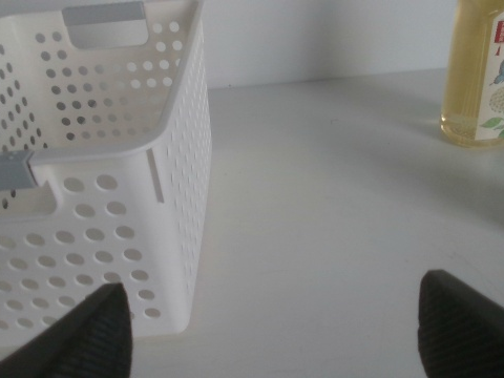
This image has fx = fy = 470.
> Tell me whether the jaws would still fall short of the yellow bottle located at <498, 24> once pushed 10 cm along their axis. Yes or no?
yes
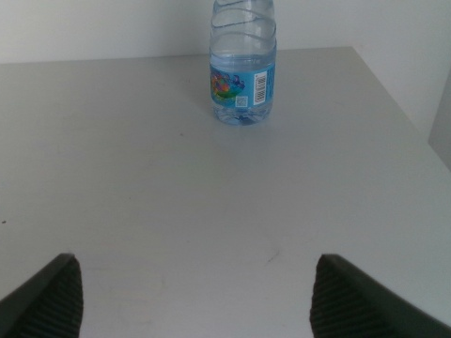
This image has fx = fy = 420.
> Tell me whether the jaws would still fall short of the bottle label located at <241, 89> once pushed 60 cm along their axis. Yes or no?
no
